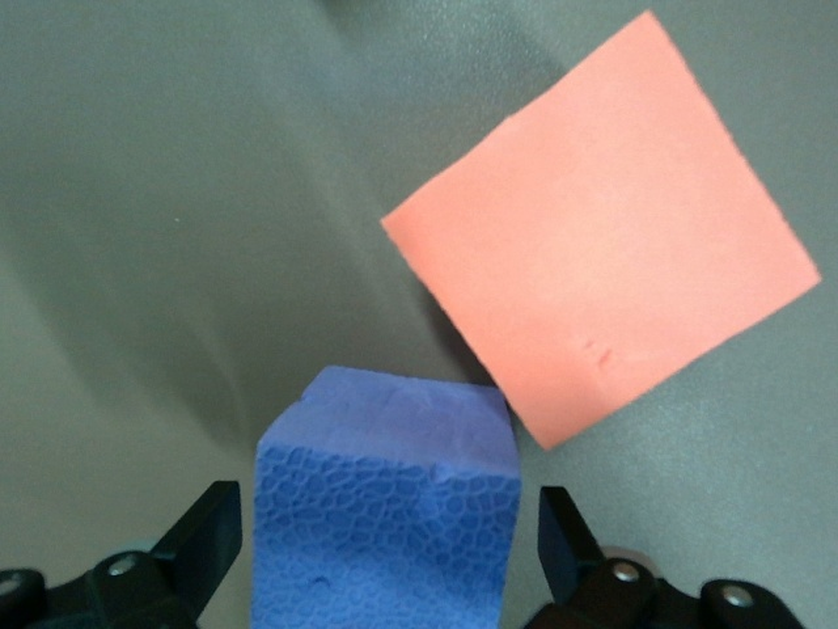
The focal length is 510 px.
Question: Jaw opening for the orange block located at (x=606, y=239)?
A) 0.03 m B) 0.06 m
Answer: B

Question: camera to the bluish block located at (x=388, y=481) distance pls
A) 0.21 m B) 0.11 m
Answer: B

